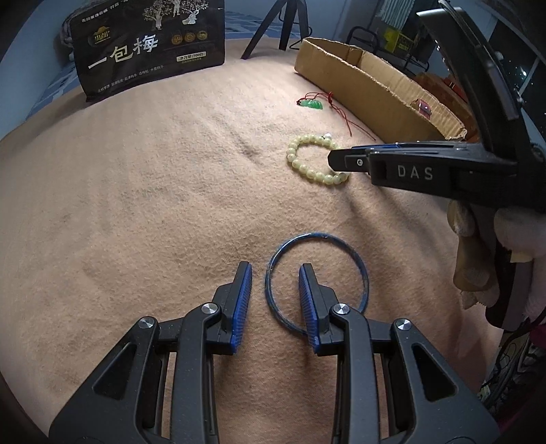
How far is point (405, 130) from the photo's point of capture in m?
0.185

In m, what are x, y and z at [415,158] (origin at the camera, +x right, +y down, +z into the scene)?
(0.064, -0.026, 0.078)

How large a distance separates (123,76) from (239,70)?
183 mm

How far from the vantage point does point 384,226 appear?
0.161 m

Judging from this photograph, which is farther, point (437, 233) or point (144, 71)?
point (144, 71)

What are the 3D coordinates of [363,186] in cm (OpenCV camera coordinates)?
(8.2, -2.7, 17.8)

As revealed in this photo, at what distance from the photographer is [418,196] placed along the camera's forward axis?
0.624 ft

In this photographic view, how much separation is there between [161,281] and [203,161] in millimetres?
100

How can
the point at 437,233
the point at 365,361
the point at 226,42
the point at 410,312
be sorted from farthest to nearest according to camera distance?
1. the point at 226,42
2. the point at 437,233
3. the point at 410,312
4. the point at 365,361

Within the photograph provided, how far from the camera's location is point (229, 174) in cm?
16.0

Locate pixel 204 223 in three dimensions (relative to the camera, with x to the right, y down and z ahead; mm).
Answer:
(-46, 5, 136)

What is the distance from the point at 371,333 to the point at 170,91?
1.011ft

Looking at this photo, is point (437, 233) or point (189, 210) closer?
point (189, 210)

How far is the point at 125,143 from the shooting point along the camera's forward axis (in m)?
0.160

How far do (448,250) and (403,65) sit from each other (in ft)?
11.054

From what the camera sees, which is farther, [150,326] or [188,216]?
[188,216]

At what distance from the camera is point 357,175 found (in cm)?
18.4

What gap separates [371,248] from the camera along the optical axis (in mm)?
148

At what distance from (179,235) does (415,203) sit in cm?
21.9

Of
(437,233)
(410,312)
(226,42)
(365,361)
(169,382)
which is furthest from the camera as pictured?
(226,42)

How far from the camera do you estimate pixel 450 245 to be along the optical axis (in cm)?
16.7

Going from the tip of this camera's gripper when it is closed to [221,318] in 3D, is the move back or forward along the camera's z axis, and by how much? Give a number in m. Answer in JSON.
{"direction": "back", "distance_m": 0.055}

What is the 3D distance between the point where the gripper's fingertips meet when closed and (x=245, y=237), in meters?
0.028

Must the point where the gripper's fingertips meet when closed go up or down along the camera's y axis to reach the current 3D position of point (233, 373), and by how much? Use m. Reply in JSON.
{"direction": "down", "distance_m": 0.055}

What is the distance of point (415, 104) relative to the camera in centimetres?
19.6

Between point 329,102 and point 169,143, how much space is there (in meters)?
0.201

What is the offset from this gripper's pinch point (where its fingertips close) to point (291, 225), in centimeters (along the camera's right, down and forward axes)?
(1.3, -2.8, 1.6)
